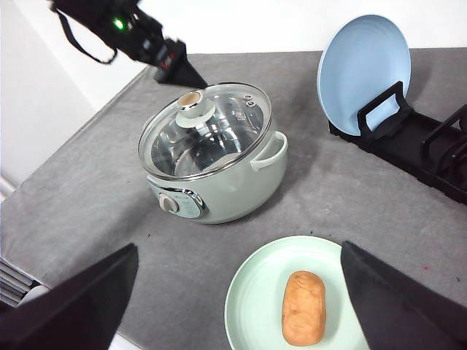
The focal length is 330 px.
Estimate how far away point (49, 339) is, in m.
0.074
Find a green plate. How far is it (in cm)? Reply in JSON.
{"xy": [255, 294], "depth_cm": 46.9}
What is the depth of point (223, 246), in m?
0.551
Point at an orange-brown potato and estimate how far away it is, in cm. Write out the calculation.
Location: (303, 305)
Edge pixels: (282, 308), (325, 308)
Apparent span = 325 - 282 = 43 px
True span ≈ 5.1 cm
Depth = focal length × true span / apparent span = 330 × 5.1 / 43 = 39.1 cm
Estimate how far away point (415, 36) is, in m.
0.744
